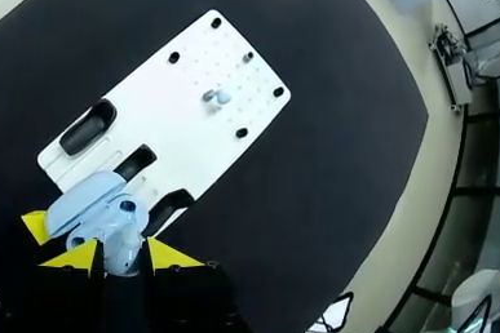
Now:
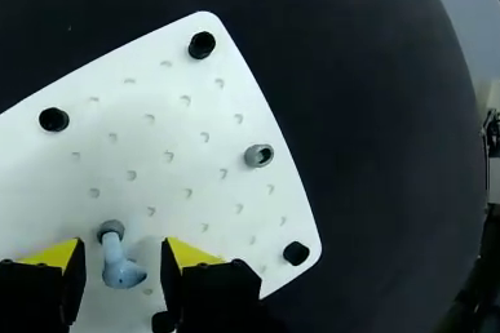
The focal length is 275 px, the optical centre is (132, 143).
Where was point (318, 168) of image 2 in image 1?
[276, 62]
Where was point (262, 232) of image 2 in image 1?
[265, 89]
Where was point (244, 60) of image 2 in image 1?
[234, 27]
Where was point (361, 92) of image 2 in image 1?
[286, 29]
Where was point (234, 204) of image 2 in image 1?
[249, 79]
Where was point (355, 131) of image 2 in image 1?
[288, 45]
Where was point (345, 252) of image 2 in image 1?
[306, 97]
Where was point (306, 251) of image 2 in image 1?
[285, 91]
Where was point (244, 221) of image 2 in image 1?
[256, 85]
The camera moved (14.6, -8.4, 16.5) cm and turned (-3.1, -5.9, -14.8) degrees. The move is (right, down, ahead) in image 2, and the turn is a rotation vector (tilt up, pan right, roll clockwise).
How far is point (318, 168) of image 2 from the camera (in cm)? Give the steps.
Same point in image 1: (276, 62)
Lens distortion: too large to triangulate
Depth ~ 13.1 cm
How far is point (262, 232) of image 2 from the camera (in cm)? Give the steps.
Same point in image 1: (265, 89)
Lens distortion: too large to triangulate
Depth ~ 12.8 cm
